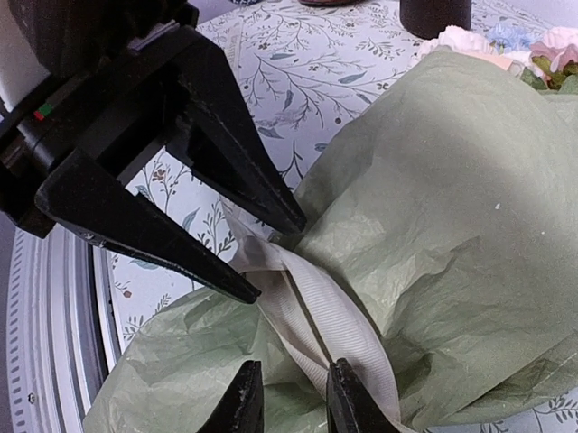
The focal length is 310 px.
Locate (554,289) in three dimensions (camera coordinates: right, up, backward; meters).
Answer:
(0.110, -0.031, -0.093)

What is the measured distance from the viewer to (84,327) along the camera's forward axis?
207mm

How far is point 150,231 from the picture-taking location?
81 millimetres

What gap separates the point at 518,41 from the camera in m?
0.231

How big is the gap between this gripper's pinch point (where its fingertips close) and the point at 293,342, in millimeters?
12

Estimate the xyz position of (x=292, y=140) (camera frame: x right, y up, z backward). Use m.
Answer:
(0.001, 0.065, -0.264)

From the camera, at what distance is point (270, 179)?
0.109m

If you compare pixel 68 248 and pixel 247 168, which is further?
pixel 68 248

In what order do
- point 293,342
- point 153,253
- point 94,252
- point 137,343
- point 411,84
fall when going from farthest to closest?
point 94,252 > point 411,84 > point 137,343 > point 293,342 > point 153,253

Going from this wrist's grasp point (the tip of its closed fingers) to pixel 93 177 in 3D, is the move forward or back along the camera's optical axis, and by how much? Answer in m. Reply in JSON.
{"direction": "back", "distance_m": 0.023}

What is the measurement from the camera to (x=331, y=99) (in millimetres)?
284

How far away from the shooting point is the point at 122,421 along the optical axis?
0.105m

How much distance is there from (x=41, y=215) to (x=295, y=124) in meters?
0.225

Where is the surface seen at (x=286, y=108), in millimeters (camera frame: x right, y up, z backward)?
(-4, 104, -291)

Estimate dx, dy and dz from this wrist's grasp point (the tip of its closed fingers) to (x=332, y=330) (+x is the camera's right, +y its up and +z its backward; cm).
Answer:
(1.3, 1.4, -0.3)

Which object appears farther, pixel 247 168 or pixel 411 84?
pixel 411 84

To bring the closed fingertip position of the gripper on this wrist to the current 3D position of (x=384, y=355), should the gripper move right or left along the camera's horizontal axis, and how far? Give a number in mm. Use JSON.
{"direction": "right", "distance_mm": 29}

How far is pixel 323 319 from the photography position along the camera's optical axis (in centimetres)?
9.9

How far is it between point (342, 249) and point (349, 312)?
0.104 feet

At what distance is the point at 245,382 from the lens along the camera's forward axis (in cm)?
7.6

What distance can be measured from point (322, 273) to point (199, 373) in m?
0.063

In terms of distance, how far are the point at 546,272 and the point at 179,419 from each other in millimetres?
162

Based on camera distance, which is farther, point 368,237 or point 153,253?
point 368,237

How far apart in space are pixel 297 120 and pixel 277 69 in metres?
0.105

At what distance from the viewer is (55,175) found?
0.064m

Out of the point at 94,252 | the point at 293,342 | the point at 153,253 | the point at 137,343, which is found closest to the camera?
the point at 153,253

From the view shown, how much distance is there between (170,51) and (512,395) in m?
0.205
